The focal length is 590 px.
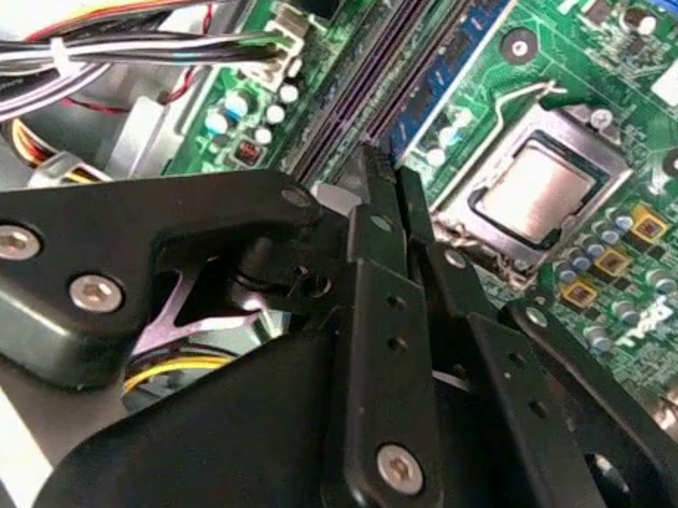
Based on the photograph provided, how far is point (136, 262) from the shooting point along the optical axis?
3.21 inches

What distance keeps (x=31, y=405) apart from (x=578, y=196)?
191 mm

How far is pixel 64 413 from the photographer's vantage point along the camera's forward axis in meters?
0.07

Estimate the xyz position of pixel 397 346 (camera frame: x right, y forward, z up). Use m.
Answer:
(0.009, 0.088, -0.014)

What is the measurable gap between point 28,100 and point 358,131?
0.340 feet

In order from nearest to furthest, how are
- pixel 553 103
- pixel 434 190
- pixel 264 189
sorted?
pixel 264 189 → pixel 553 103 → pixel 434 190

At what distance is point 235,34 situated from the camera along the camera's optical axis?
0.508 feet

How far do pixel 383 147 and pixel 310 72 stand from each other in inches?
1.46

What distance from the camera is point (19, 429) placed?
68mm

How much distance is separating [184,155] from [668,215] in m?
0.18

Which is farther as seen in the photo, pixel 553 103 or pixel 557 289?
pixel 557 289

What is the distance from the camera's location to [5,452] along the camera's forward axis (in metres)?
0.07

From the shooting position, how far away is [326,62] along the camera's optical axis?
0.620 feet

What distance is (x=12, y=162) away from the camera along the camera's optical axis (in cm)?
19.5

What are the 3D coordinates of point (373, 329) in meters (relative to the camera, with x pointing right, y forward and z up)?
(0.005, 0.087, -0.011)

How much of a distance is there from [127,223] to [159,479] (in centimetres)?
4.1

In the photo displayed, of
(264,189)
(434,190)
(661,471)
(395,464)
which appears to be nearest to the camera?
(395,464)

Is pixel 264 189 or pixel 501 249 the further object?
pixel 501 249

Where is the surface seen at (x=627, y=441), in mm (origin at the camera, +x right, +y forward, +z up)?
(49, 100, -32)

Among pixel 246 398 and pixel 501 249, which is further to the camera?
pixel 501 249

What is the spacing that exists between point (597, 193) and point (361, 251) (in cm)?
13.2

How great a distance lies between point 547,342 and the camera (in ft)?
0.38

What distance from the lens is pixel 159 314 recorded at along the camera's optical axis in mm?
98
